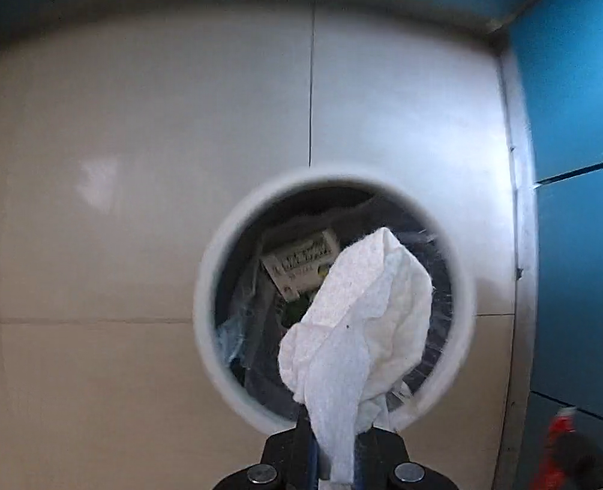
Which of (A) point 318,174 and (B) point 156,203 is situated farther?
(B) point 156,203

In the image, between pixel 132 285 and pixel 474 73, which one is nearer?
pixel 132 285

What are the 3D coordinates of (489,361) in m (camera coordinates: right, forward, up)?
(0.348, 0.589, -0.207)

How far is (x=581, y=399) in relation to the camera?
38.5cm

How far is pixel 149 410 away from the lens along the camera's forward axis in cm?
50.9

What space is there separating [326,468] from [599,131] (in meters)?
0.552

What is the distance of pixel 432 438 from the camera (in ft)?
1.840

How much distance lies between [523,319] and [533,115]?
366 millimetres

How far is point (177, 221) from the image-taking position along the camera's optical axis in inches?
21.47

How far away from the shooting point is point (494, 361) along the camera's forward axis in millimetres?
590

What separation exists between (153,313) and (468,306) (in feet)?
1.456

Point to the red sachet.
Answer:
(549, 480)

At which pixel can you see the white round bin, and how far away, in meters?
(208, 306), 0.294 meters

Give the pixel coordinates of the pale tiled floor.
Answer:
(118,198)

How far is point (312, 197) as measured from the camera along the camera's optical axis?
338 millimetres

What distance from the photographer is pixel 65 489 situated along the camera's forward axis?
46.6cm

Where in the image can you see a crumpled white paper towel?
(358, 318)

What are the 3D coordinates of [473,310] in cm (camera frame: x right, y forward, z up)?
(16.4, 32.0, -5.9)

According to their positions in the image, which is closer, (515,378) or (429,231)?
(429,231)

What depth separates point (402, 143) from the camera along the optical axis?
23.77 inches

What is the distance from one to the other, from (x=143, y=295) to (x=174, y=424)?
0.210 meters
